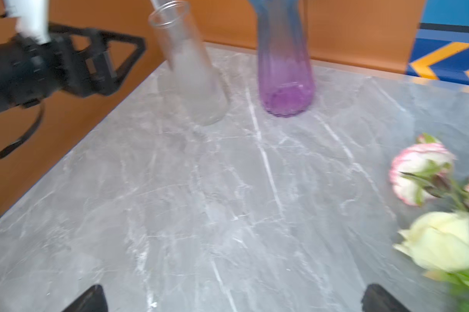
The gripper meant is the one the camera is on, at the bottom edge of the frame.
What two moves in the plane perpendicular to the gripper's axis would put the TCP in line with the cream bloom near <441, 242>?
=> Right by 8.7 in, down by 4.6 in.
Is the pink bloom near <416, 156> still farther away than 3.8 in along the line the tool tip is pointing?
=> Yep.
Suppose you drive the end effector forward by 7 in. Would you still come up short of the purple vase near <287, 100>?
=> Yep.
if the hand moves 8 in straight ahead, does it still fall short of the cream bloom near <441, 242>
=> Nope.
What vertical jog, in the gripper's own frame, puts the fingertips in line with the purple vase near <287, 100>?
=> Down by 1.8 in.
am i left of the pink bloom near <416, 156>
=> Yep.
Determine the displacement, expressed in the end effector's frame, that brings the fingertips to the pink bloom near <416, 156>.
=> Right by 8.9 in, down by 2.5 in, forward by 8.5 in.
